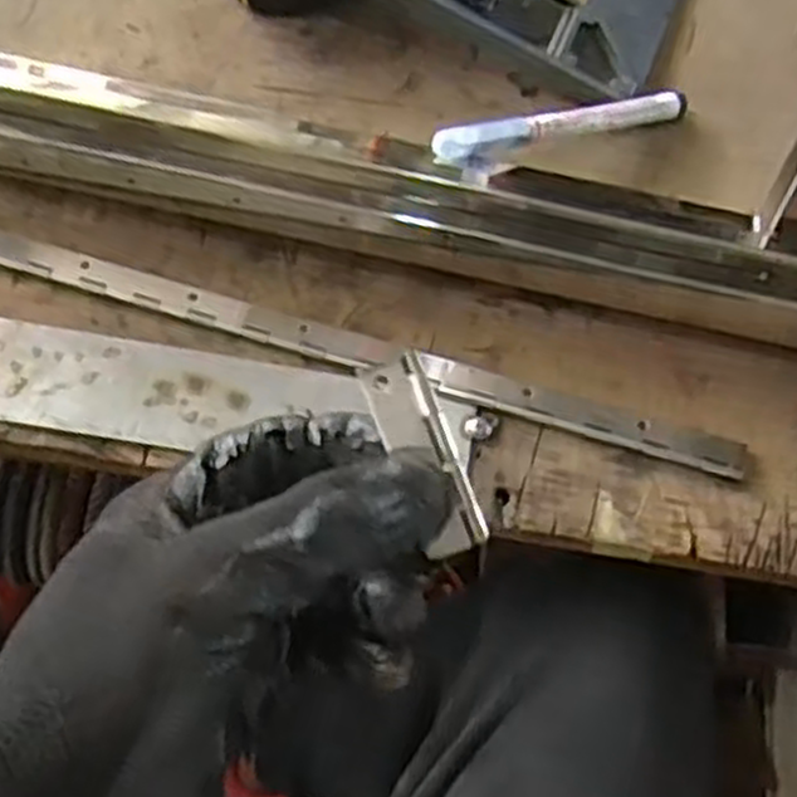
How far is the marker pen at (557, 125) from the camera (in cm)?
46.0
